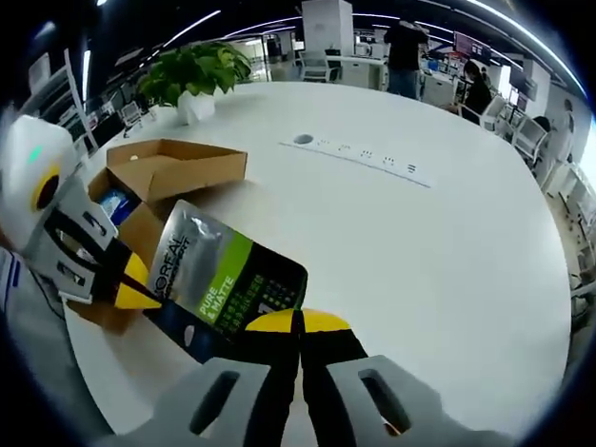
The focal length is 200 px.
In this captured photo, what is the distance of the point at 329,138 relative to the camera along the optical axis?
0.373 meters

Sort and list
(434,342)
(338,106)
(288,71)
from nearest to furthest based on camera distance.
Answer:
(434,342) < (338,106) < (288,71)

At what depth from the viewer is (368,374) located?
5.1 centimetres

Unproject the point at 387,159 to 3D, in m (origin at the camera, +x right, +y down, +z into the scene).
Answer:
(0.156, -0.112, 0.314)

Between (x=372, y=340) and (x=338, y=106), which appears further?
(x=338, y=106)

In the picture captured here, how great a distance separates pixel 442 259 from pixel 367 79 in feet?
9.698

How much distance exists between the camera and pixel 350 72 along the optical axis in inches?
85.79

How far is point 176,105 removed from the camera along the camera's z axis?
16.24 inches

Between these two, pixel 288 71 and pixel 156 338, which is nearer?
pixel 156 338

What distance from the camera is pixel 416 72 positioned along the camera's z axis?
1.482 metres

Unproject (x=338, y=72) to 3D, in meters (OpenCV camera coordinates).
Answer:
(0.631, -2.349, 2.435)

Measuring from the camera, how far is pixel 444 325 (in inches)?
5.46

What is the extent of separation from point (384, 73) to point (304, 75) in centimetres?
127.0

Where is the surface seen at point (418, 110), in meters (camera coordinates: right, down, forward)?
(0.404, -0.378, 0.506)

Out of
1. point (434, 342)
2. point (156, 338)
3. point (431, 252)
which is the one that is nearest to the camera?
point (434, 342)

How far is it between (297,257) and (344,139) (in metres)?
0.274

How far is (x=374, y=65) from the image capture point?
6.759ft

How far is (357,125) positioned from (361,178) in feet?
0.693

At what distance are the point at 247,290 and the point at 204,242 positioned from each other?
55mm

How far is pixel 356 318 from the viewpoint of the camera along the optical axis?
0.529 feet

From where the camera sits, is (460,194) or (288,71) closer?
(460,194)

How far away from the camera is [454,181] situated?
0.884ft

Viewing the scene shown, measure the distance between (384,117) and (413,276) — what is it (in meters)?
0.445
